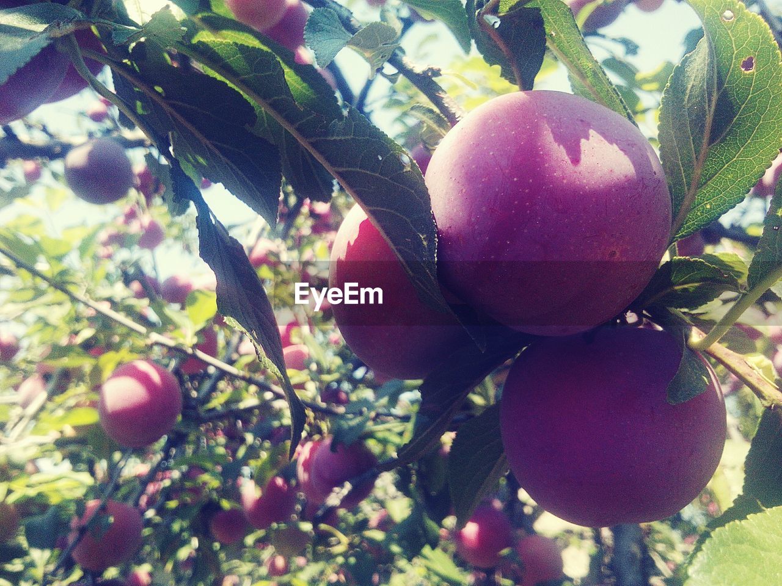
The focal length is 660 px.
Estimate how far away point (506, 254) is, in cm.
10.5
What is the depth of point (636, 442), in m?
0.119
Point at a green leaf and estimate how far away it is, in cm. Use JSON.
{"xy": [340, 153], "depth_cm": 11.7}
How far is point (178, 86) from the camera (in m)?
0.127
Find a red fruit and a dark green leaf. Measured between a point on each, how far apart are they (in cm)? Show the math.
Red fruit: pixel (548, 212), depth ≈ 10.3 cm
Dark green leaf: pixel (245, 303), depth ≈ 13.1 cm
Difference in the image plane ≈ 5.6 cm
Depth difference = 13.1 − 10.3 = 2.8 cm
Total distance = √(difference in the image plane² + depth difference²) = √(5.6² + 2.8²) = 6.3 cm
